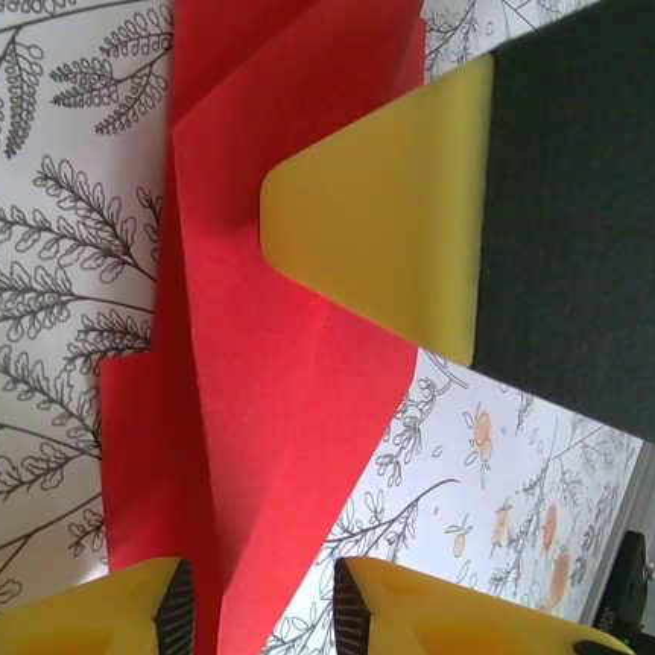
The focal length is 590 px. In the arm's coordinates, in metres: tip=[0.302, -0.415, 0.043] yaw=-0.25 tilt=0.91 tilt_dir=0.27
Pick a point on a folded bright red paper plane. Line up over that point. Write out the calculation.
Folded bright red paper plane: pixel (263, 441)
Spot straight below the gripper: (167, 547)
Error right in the picture ~ 0.021 m
Error up in the picture ~ 0.017 m
Picture right, in the arm's axes = (cos(yaw), sin(yaw)) = (cos(-0.25), sin(-0.25)) = (0.969, -0.247)
Picture up, in the arm's axes = (-sin(yaw), cos(yaw)) = (0.247, 0.969)
Move = error right * picture right + error up * picture up = 0.021 * (0.969, -0.247) + 0.017 * (0.247, 0.969) = (0.025, 0.011) m
Target = tip + move = (0.302, -0.415) + (0.025, 0.011) = (0.327, -0.404) m
Length of the move = sqrt(0.025**2 + 0.011**2) = 0.027 m
Lined up to begin with (within 0.02 m)? 0.027 >= 0.02, so no
